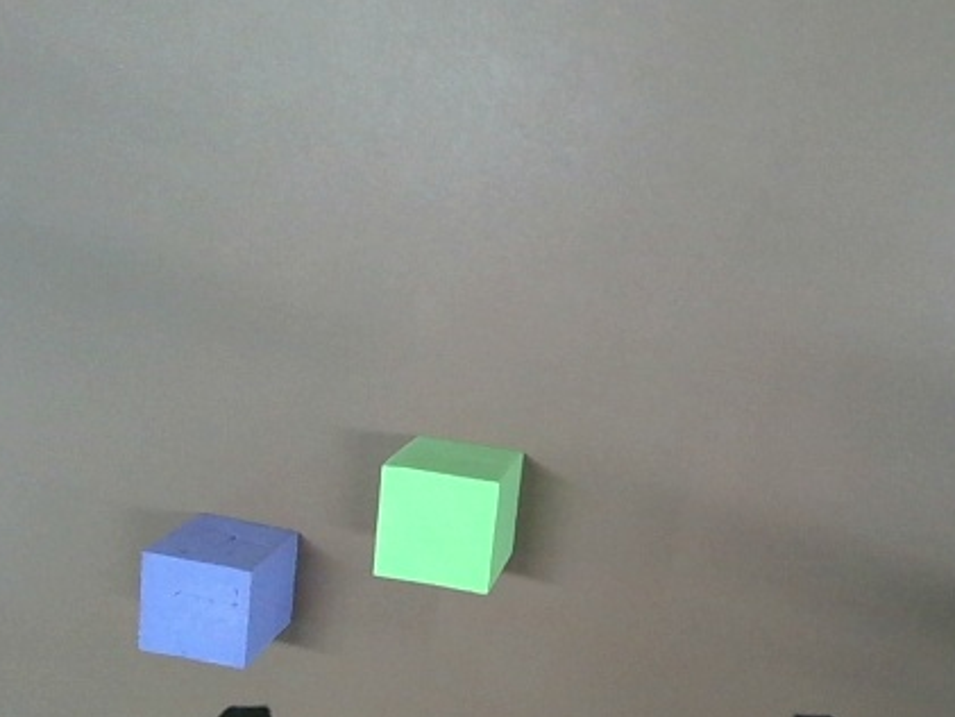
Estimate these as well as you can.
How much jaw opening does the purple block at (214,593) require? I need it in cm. 8.6 cm.
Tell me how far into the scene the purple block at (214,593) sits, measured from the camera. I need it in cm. 46.6 cm.
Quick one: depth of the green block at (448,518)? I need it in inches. 17.2 in.
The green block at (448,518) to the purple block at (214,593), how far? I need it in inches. 5.5 in.
